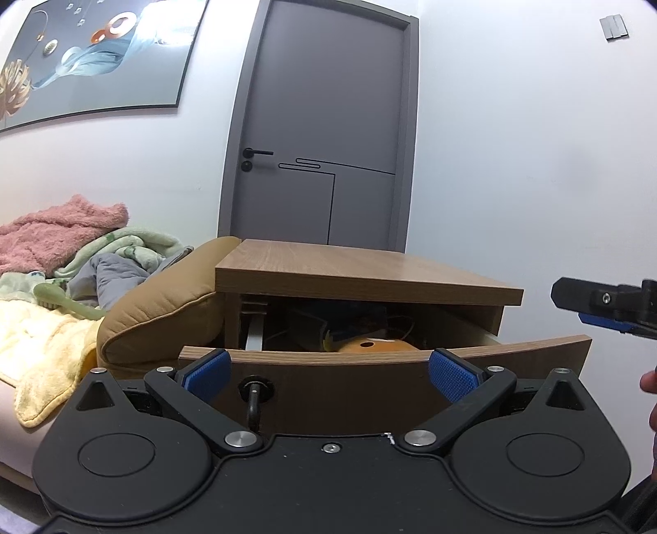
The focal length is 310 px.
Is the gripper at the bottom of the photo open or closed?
It is open.
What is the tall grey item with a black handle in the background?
It is a door.
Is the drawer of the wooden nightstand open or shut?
The drawer is open.
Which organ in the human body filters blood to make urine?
The kidney
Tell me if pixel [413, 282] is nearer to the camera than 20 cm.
No
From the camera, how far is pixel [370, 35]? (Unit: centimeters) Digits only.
135.2
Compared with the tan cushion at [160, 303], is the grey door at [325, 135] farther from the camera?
Yes
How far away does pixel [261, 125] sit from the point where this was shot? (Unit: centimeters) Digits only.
132.6
